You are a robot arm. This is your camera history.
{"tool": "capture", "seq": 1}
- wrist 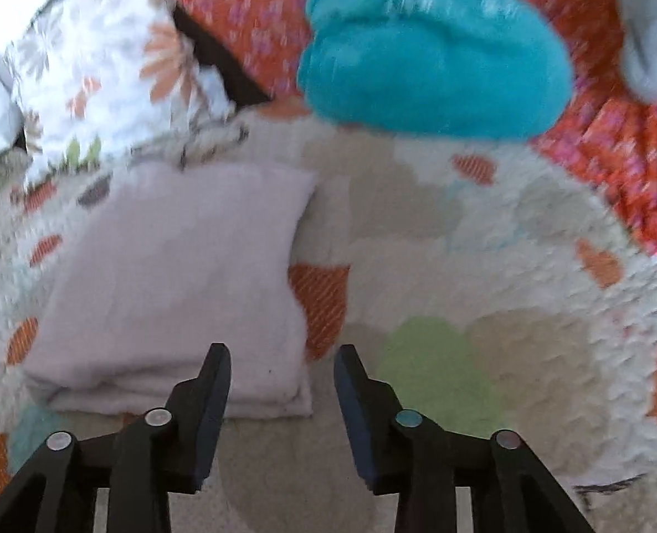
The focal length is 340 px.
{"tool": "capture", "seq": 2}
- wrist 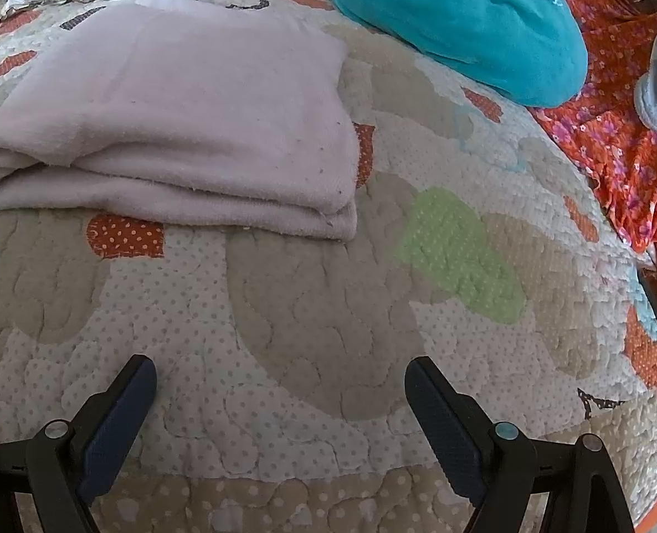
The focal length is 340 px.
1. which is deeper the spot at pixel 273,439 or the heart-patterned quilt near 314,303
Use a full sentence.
Of the pair the spot at pixel 273,439 and the heart-patterned quilt near 314,303, the one farther out is the heart-patterned quilt near 314,303.
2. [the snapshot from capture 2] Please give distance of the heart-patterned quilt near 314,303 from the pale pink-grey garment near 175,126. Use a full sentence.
Taking depth into account, the heart-patterned quilt near 314,303 and the pale pink-grey garment near 175,126 are 3.9 in apart.
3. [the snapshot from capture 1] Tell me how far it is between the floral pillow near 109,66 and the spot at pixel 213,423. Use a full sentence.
A string stretched from the floral pillow near 109,66 to the spot at pixel 213,423 would measure 22.4 in.
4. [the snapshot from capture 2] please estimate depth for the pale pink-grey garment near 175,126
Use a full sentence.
Measured from the camera, the pale pink-grey garment near 175,126 is 5.1 in away.
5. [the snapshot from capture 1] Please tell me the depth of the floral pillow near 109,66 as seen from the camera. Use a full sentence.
Seen from the camera, the floral pillow near 109,66 lies at a depth of 15.3 in.
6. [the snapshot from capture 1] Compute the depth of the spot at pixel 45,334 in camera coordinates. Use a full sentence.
The depth of the spot at pixel 45,334 is 7.0 in.
